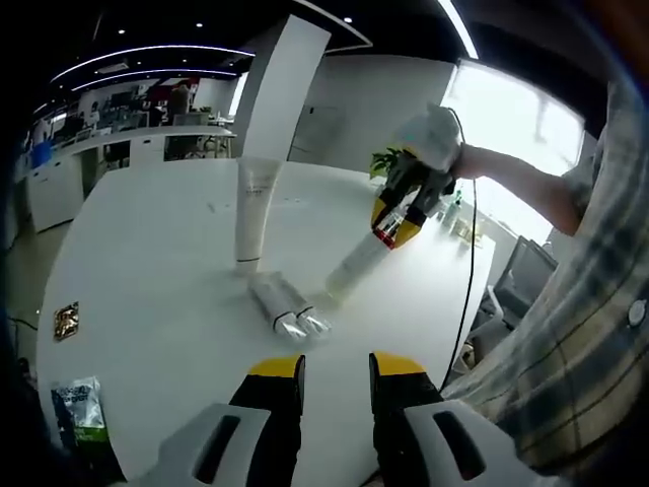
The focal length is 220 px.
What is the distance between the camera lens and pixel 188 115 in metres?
2.050

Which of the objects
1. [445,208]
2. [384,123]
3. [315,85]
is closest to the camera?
[445,208]

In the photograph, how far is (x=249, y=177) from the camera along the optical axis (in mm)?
241

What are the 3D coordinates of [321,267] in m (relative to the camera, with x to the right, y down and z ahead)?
(-0.023, 0.021, 0.416)

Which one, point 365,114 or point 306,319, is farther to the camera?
point 365,114

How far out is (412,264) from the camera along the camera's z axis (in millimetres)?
551

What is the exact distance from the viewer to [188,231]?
364mm

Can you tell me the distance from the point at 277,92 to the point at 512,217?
2.955m

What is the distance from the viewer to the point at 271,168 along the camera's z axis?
25.4 cm

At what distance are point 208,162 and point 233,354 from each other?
0.889 m

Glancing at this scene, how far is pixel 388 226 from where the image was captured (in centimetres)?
31.4

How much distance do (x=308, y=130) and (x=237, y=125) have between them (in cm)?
124.0

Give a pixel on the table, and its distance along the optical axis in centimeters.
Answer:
[153,304], 21.4 centimeters

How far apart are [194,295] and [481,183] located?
243.9 cm

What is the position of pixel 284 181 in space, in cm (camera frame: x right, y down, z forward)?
(-19.7, -30.2, 80.5)

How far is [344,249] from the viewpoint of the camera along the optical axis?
19.72 inches

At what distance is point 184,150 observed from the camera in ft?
7.091

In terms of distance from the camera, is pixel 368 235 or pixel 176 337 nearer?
pixel 176 337
